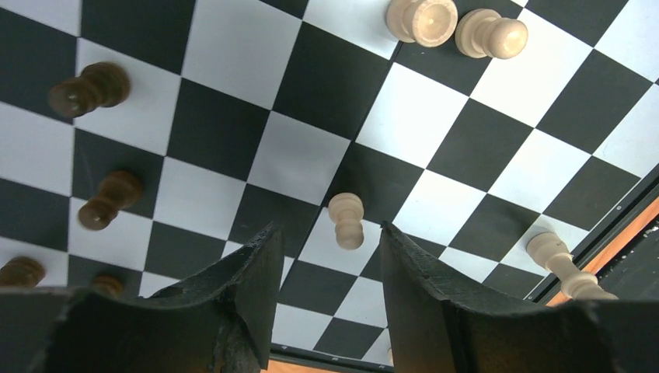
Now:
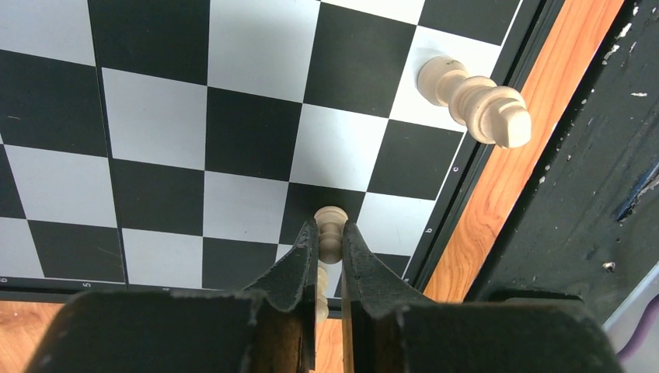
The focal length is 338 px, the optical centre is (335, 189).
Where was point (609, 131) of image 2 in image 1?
[635, 279]
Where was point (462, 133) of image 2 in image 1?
[543, 277]
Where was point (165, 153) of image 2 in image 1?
[338, 261]
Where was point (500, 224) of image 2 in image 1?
hidden
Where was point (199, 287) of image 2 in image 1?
[311, 347]
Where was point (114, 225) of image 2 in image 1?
hidden
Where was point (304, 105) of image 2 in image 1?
[448, 247]
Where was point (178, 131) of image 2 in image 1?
[355, 250]
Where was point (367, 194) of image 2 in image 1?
hidden
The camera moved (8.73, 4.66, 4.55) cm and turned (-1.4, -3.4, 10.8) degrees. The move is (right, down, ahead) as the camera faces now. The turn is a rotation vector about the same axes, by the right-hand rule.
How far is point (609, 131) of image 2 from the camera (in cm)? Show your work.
Match in image 1: (635, 279)
Lens distortion: small
With the camera's turn undone = (635, 279) rotated by (1.4, 3.4, -10.8) degrees = (683, 213)
Disparity in y = 213 - 131 = 82 px
Pixels from centre = 213 - 189 = 24 px
Depth = (focal length · move down - pixels from centre · move ahead) / disparity = (338 · 4.66 - 24 · 4.55) / 82 = (1575.08 - 109.2) / 82 = 1465.88 / 82 = 17.9 cm
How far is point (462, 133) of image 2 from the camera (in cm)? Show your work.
Match in image 1: (543, 277)
Lens distortion: small
With the camera's turn undone = (543, 277) rotated by (1.4, 3.4, -10.8) degrees = (583, 228)
Disparity in x = 583 - 462 = 121 px
Pixels from centre = 583 - 335 = 248 px
Depth = (focal length · move right - pixels from centre · move ahead) / disparity = (338 · 8.73 - 248 · 4.55) / 121 = (2950.74 - 1128.4) / 121 = 1822.34 / 121 = 15.1 cm
